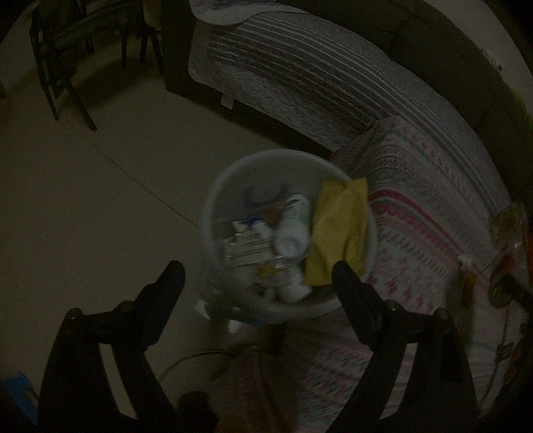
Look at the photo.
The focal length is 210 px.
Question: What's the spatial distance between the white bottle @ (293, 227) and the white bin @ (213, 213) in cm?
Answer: 8.1cm

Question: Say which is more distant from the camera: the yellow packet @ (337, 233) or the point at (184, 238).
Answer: The point at (184, 238)

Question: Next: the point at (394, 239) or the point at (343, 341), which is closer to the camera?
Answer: The point at (343, 341)

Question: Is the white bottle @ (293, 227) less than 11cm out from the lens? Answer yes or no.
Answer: No

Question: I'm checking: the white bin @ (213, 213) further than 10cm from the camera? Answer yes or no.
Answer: Yes

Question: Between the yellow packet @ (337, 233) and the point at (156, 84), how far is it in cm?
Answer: 95.1cm

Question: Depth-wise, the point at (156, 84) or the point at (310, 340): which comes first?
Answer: The point at (310, 340)

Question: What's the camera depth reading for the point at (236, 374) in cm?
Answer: 25.0cm

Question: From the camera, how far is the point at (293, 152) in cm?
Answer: 23.7cm

